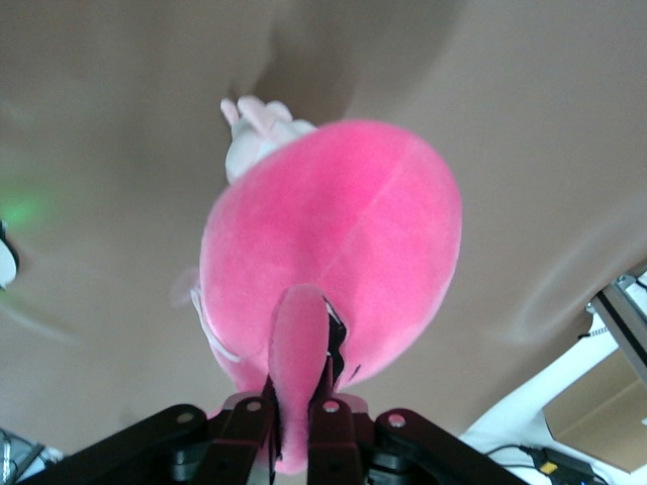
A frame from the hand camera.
1. Can you measure the pink toy seen at column 334, row 263 to pixel column 198, row 182?
[a] 47.8 centimeters
[b] 98.8 centimeters
[c] 204.2 centimeters
[a]
2. Work out how far pixel column 284, row 381 is from pixel column 346, row 450.
[a] 17.0 centimeters
[b] 9.1 centimeters
[c] 4.9 centimeters
[d] 2.6 centimeters
[c]
3. Could you estimate how far the pink toy seen at column 334, row 263 is from the camera?
[a] 19.3 centimeters
[b] 11.7 centimeters
[c] 7.1 centimeters
[d] 4.3 centimeters
[a]
